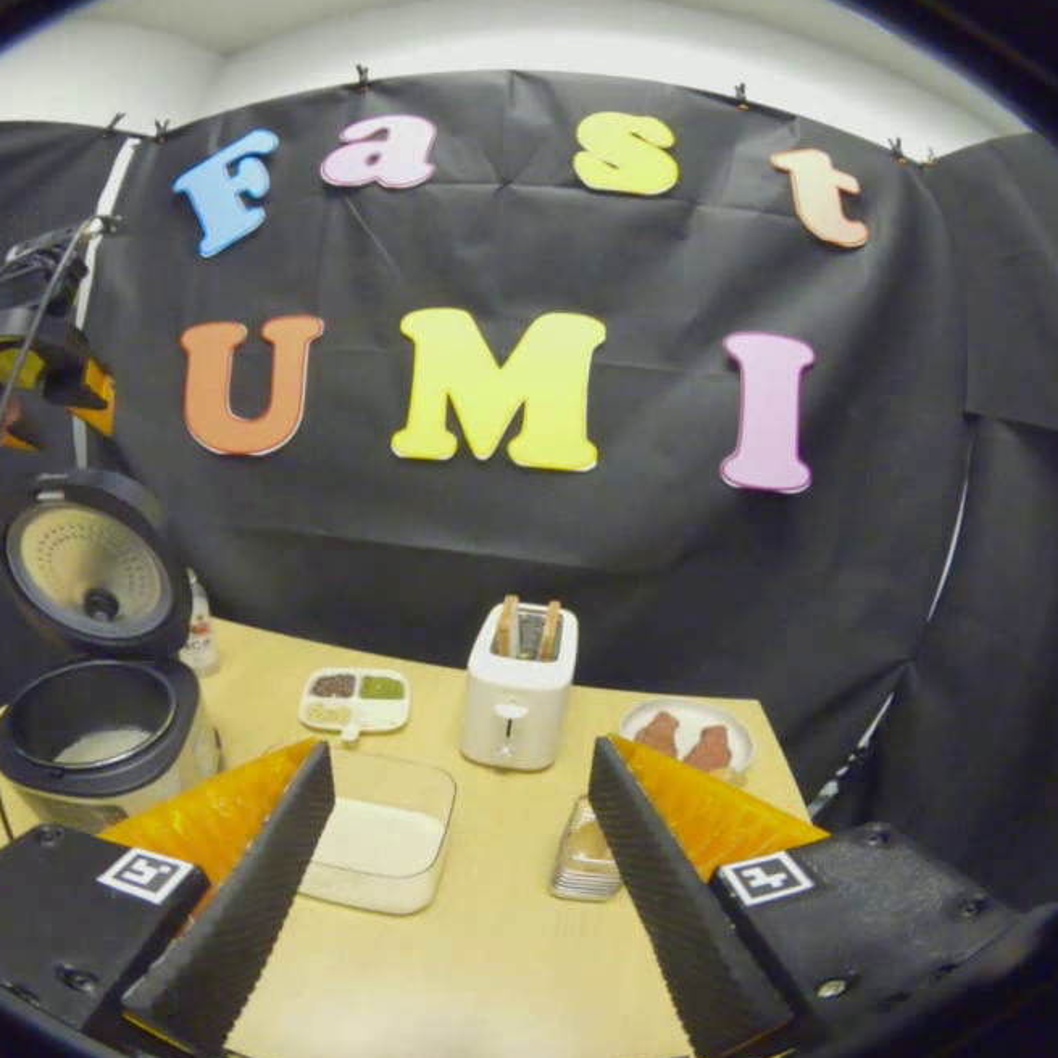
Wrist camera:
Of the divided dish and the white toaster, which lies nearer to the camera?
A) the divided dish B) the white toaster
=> B
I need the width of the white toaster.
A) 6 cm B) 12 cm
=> B
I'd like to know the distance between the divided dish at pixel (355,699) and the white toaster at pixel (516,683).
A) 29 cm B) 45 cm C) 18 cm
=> A
